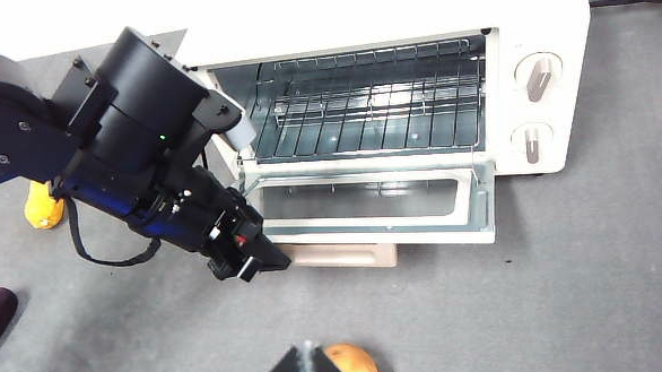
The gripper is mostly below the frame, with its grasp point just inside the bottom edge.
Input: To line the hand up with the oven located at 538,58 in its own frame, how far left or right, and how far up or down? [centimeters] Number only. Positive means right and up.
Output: [+18.4, +7.4]
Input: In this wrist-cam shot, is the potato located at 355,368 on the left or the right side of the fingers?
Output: right
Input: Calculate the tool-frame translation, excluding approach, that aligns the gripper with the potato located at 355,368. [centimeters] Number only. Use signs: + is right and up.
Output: [+4.0, -17.0]
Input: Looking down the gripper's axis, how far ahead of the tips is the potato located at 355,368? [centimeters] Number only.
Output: 25.5
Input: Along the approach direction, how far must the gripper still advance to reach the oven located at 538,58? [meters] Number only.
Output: 0.326
